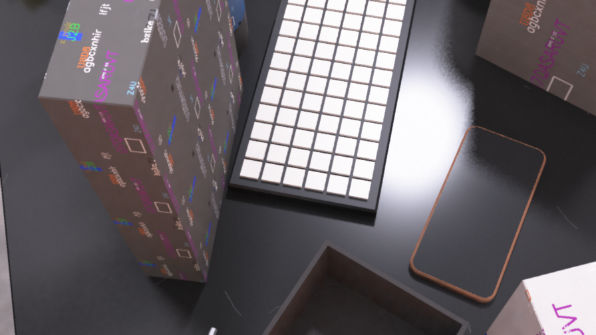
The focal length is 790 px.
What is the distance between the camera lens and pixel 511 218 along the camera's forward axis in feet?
2.161

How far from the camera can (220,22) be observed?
598 mm

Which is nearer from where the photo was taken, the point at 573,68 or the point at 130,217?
the point at 130,217

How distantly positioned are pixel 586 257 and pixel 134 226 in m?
0.368

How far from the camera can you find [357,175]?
67.1 centimetres

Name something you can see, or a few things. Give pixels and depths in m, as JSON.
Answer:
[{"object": "keyboard", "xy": [325, 104], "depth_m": 0.704}, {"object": "box", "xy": [150, 119], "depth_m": 0.436}, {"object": "phone", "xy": [478, 214], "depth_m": 0.661}]

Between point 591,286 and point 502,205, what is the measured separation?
20.1cm

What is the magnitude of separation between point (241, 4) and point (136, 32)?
29.5 cm

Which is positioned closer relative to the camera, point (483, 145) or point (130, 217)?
point (130, 217)

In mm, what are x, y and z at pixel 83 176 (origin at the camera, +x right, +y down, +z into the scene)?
(-190, 8, 698)

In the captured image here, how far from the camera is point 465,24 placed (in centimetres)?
76.0

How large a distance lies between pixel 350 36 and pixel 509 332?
13.00 inches

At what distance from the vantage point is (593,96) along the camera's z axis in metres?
0.690

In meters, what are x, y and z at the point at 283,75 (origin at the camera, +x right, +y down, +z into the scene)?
(-0.013, -0.084, 0.720)

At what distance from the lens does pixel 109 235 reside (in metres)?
0.671

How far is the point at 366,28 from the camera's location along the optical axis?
740 millimetres

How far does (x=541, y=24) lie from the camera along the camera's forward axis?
659 mm

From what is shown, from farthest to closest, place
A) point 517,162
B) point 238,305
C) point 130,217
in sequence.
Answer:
point 517,162
point 238,305
point 130,217
